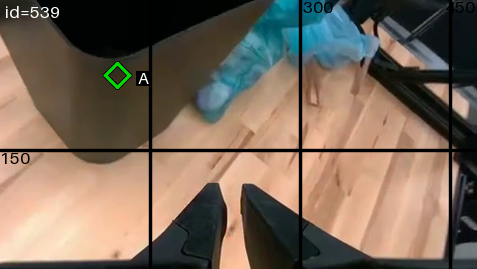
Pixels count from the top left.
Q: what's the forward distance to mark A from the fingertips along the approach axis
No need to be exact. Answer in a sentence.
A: The forward offset of mark A from the gripper's fingertips along the approach axis is 83 millimeters.
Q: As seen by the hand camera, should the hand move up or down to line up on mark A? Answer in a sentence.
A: Aiming the end effector at mark A requires, in the camera image, a move up.
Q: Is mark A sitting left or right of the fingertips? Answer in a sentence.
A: Aligning the TCP with mark A requires a shift to the left.
